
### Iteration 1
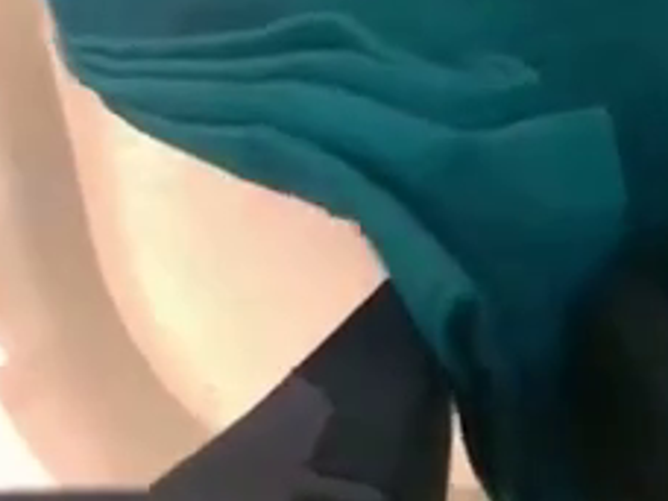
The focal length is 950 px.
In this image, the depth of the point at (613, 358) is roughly 88 millimetres.
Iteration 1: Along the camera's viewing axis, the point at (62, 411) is 186 millimetres out.

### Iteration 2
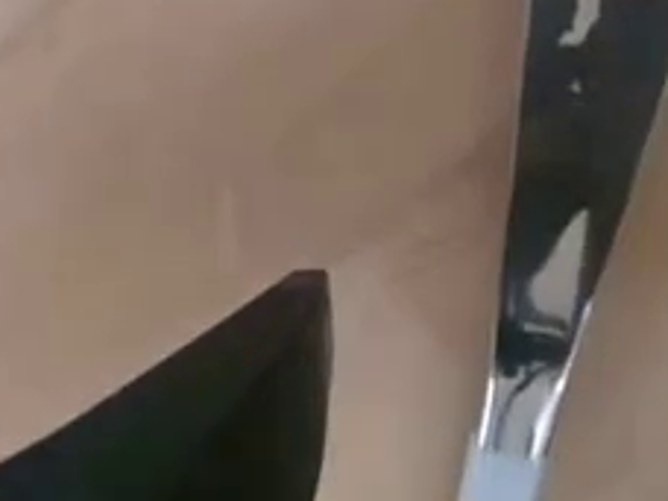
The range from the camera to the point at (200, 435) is 68 millimetres.
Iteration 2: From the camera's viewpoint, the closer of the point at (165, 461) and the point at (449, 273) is the point at (165, 461).
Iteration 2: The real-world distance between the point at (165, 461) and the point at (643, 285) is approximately 76 millimetres.
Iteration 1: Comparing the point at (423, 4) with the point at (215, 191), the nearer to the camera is the point at (423, 4).
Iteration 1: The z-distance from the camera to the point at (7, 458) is 197 millimetres.
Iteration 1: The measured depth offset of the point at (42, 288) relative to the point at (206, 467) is 117 millimetres.
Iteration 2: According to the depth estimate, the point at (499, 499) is 130 millimetres from the camera.
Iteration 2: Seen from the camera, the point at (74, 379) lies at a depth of 136 millimetres.
